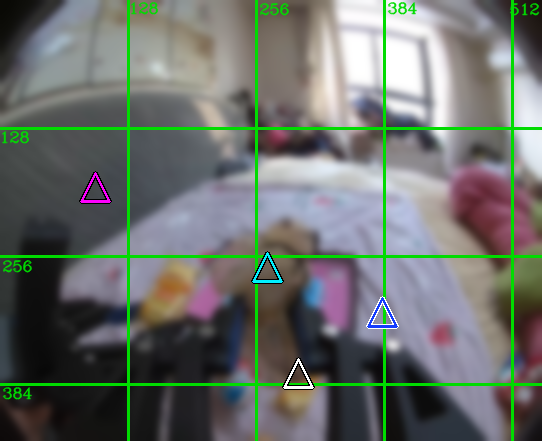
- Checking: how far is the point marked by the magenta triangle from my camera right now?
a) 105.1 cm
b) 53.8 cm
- b
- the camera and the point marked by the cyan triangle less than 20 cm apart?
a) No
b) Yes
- b
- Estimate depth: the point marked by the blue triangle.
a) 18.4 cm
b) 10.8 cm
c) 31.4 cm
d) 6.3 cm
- c
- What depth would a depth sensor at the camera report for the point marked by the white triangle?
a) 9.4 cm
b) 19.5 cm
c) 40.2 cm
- a
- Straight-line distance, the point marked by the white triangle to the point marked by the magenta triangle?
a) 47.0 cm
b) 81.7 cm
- b
